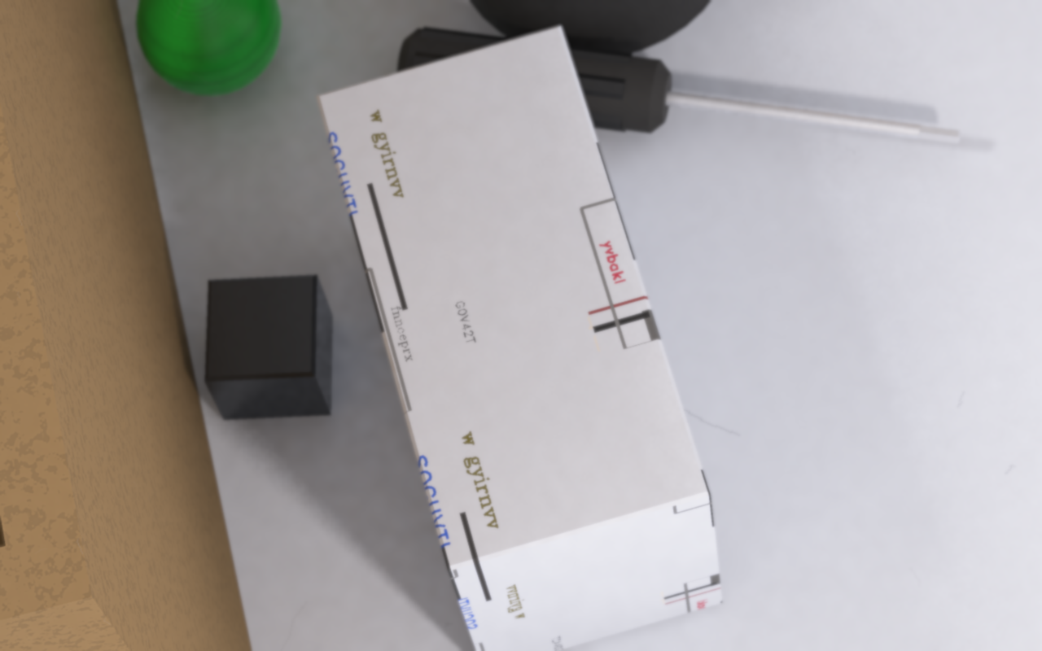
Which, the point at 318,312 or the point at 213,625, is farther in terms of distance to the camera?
the point at 318,312

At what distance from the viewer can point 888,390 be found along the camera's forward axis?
0.74 metres

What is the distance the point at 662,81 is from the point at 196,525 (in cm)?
17.2

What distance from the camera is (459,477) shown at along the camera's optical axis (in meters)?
0.66

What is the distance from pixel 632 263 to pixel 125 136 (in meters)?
0.14

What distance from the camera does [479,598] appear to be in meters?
0.68

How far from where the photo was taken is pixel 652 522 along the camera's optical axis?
66.1 centimetres

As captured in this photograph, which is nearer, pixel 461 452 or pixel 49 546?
pixel 49 546

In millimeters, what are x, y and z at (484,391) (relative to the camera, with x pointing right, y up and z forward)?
(-8, -15, 670)

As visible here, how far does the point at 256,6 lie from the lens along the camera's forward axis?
0.77 m

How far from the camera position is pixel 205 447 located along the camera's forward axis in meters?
0.74

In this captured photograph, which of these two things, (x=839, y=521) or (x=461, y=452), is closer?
(x=461, y=452)

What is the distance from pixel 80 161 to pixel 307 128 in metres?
0.15

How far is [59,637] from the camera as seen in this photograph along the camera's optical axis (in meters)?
0.52

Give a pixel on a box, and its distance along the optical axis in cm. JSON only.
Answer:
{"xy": [523, 348], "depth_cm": 67.3}

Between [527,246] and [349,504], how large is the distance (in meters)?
0.10

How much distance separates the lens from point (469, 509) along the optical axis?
0.66 m

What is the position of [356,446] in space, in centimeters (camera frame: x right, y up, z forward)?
(-4.1, -3.0, 75.0)
